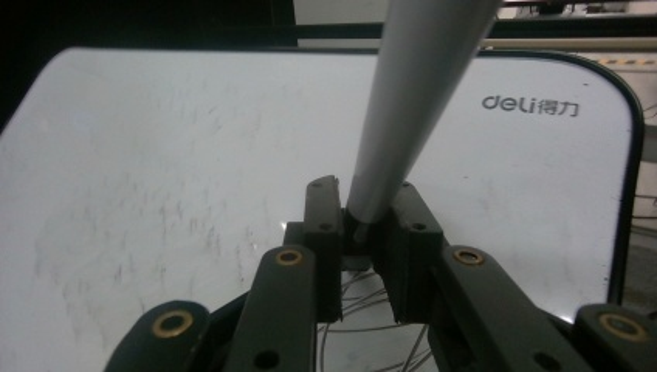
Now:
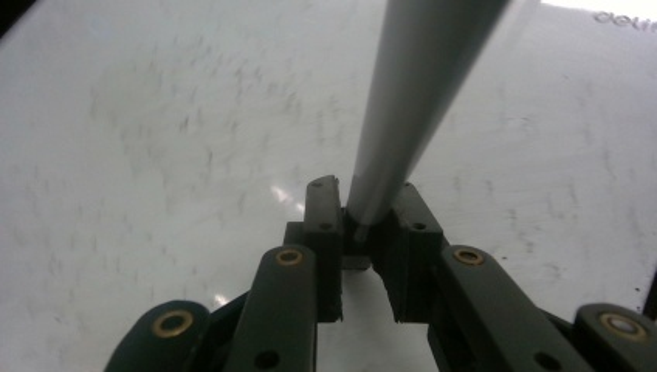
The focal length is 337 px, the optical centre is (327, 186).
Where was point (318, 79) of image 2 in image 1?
[233, 209]
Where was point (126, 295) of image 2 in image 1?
out of view
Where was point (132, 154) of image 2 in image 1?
[74, 314]
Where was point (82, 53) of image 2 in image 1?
[27, 204]
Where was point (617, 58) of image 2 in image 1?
[512, 148]
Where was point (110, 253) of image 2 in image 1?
out of view
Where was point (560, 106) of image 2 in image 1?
[465, 212]
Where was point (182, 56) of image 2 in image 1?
[112, 197]
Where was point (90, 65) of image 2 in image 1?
[34, 217]
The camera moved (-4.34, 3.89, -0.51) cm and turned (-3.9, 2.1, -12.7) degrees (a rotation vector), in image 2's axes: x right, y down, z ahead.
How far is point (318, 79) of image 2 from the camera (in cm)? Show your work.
Same point in image 1: (233, 209)
Lens distortion: small
Without the rotation = (233, 209) rotated by (3.9, -2.1, 12.7) degrees = (219, 164)
Parallax in x = 219 − 318 = -99 px
Pixels from centre = 219 − 327 = -108 px
Depth = (focal length × move right − pixels from centre × move ahead) / parallax = (337 × (-4.34) − (-108) × (-0.51)) / (-99) = (-1462.58 − 55.08) / (-99) = -1517.66 / (-99) = 15.3 cm
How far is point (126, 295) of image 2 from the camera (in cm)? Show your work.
Same point in image 1: out of view, so can't triangulate
Estimated depth ≈ 14.1 cm
